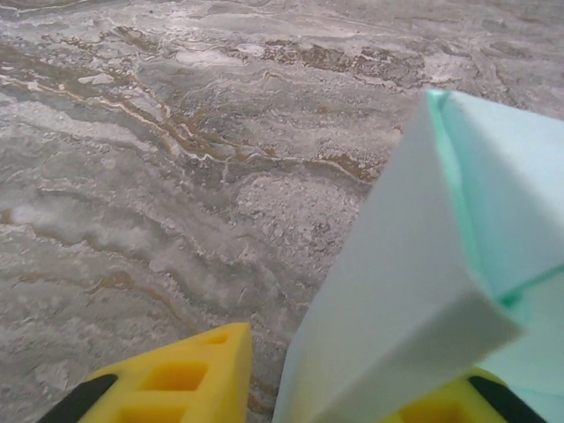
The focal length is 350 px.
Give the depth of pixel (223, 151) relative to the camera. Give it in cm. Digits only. 17
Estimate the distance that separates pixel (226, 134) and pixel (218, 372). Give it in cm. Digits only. 13
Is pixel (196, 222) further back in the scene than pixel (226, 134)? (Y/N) N
